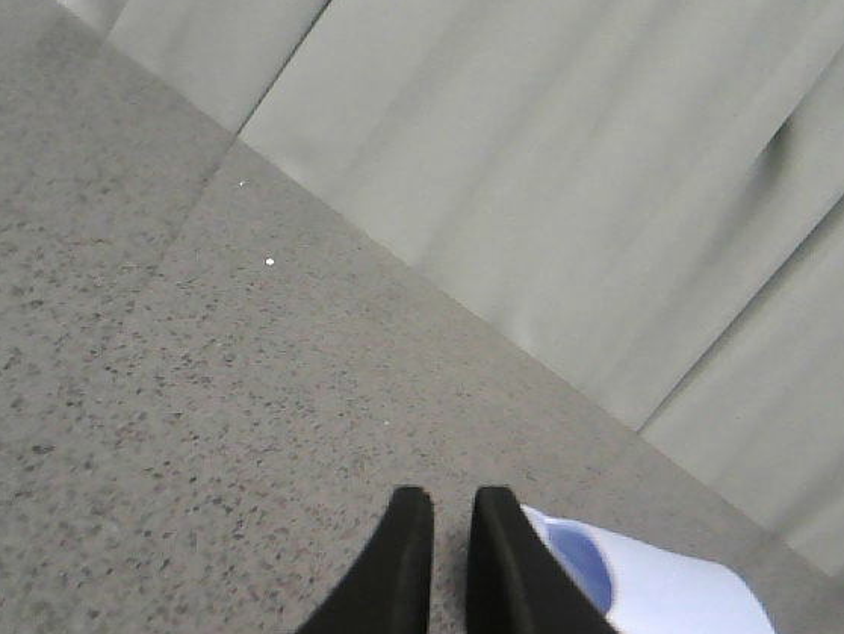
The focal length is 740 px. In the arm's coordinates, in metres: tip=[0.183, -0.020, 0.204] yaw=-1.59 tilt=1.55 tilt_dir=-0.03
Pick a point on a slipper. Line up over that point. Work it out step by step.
Slipper: pixel (684, 601)
Where the gripper would land: below the image
Error right in the image ≈ 0.157 m
Error up in the image ≈ 0.140 m
Image right, in the arm's axes = (cos(yaw), sin(yaw)) = (cos(-1.59), sin(-1.59)) = (-0.019, -1.000)
Image up, in the arm's axes = (-sin(yaw), cos(yaw)) = (1.000, -0.019)
Move = error right × image right + error up × image up = 0.157 × (-0.019, -1.000) + 0.140 × (1.000, -0.019) = (0.137, -0.160) m
New position = tip + move = (0.183, -0.020) + (0.137, -0.160) = (0.320, -0.180) m
Distance to move = √(0.137² + (-0.160)²) = 0.211 m
Lined up before moving (within 0.02 m)? 0.211 ≥ 0.02, so no
